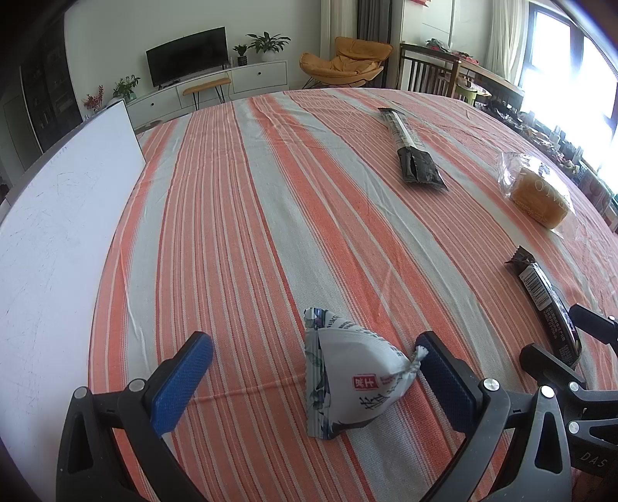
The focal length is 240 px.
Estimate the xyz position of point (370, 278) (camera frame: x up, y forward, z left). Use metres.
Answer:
(-0.008, 0.134, -0.034)

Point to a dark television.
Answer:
[187,56]

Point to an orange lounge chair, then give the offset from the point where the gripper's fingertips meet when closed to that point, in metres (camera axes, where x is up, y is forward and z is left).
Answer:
(348, 62), offset (1.788, 1.348, -0.308)

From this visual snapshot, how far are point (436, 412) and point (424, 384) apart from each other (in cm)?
1.7

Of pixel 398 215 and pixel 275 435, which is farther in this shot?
pixel 398 215

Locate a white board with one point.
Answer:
(58, 216)

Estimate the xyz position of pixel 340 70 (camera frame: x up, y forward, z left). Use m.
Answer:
(1.635, 1.494, -0.234)

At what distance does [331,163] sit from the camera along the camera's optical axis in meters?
0.208

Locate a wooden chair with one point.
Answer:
(429,68)

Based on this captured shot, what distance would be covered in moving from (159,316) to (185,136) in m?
0.285

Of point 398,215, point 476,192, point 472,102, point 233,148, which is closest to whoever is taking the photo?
point 398,215

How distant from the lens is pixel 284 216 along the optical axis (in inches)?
6.49

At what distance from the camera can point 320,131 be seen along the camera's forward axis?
257 mm

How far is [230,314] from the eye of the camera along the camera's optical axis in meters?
0.121

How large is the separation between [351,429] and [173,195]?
0.225 meters

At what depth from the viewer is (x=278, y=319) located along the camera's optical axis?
4.71 inches

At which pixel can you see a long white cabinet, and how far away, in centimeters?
[258,78], 187.3 centimeters

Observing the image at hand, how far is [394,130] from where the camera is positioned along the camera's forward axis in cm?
24.1

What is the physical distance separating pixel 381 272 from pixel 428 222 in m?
0.065

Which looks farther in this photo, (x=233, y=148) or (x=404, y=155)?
(x=233, y=148)

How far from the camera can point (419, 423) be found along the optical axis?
0.281 feet

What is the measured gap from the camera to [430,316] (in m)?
0.119
